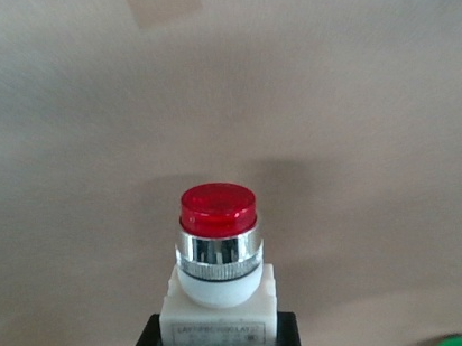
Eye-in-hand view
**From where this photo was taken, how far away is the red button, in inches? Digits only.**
5

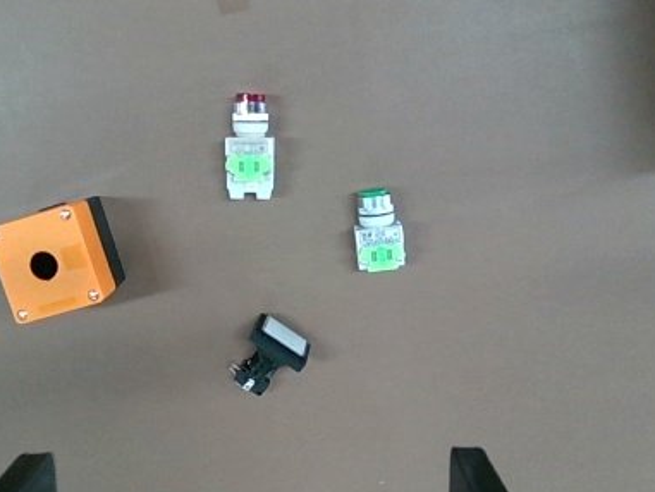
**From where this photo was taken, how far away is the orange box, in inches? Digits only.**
19

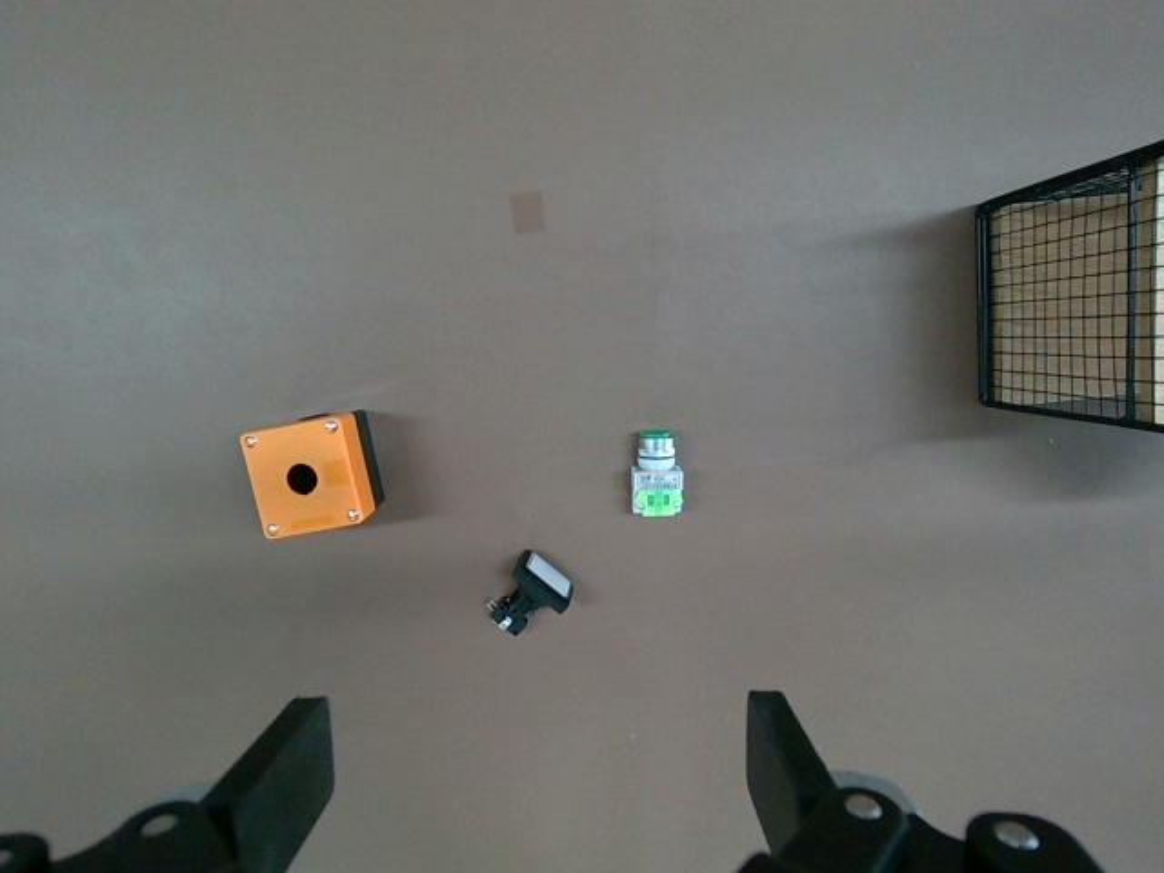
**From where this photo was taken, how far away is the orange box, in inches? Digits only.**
20

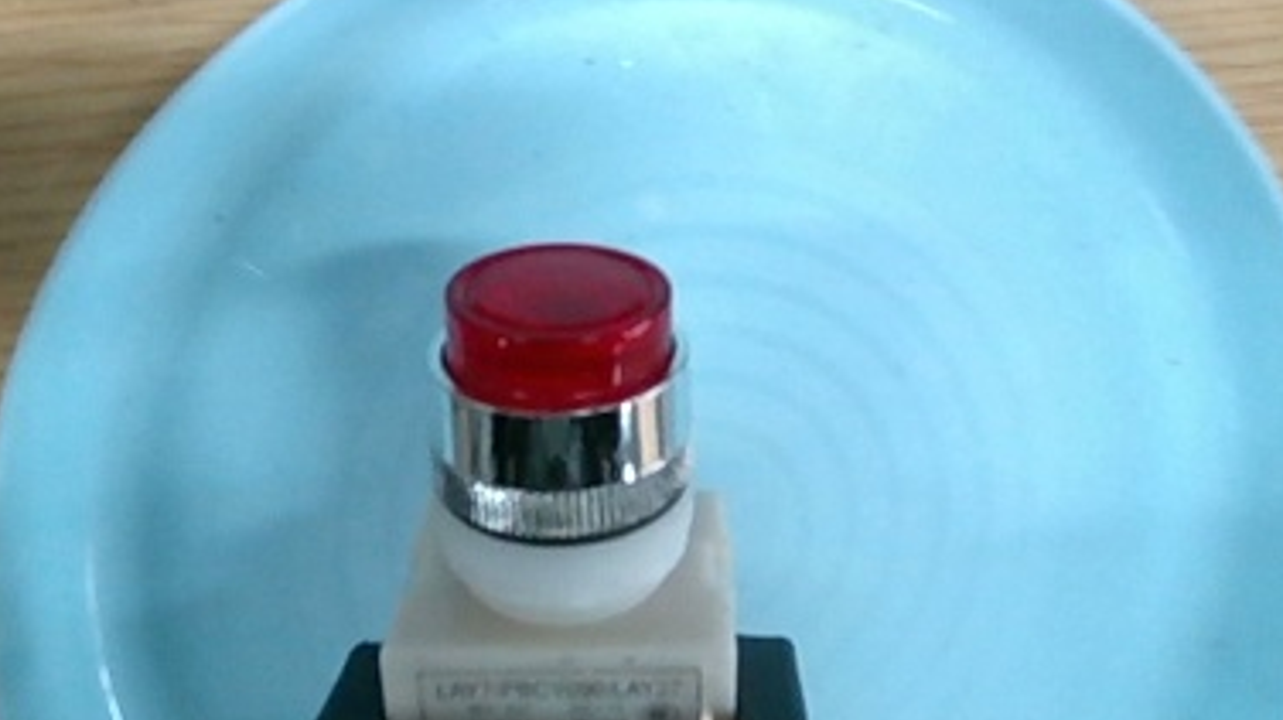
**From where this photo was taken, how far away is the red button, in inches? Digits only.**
5

